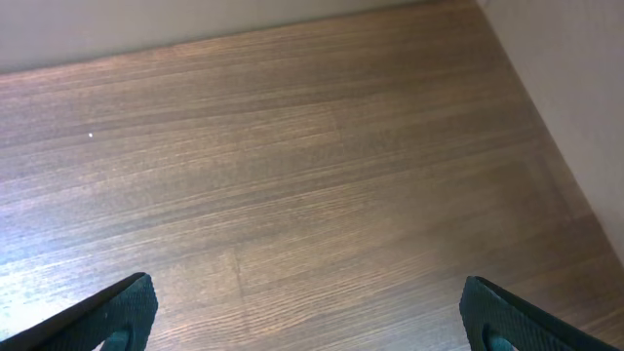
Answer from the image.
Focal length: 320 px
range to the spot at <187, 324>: 33.4 cm
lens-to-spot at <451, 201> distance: 41.7 cm
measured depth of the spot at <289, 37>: 46.0 cm
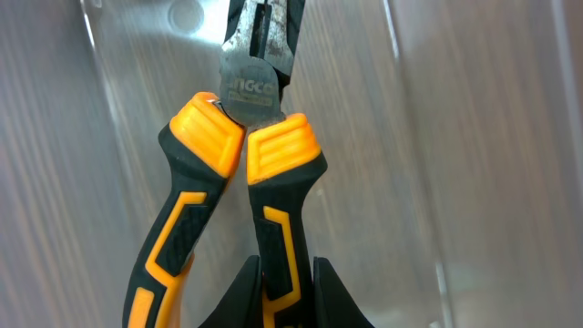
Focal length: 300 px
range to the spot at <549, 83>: 17.7 cm
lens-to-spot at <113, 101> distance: 16.0 cm
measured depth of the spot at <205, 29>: 16.1 cm
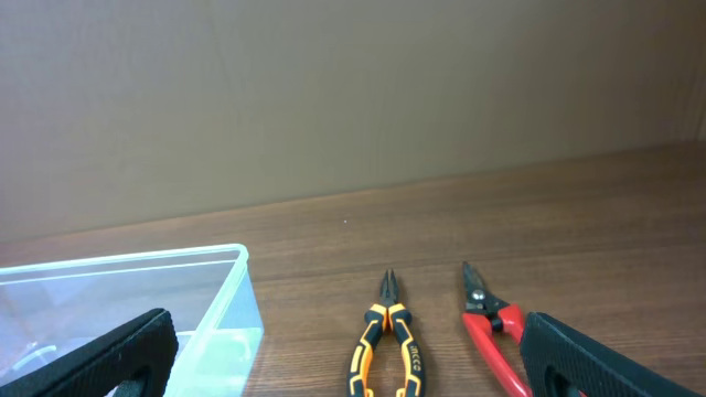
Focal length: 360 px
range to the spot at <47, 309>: 37.7 cm
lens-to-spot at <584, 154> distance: 60.2 cm
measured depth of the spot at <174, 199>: 66.9 cm
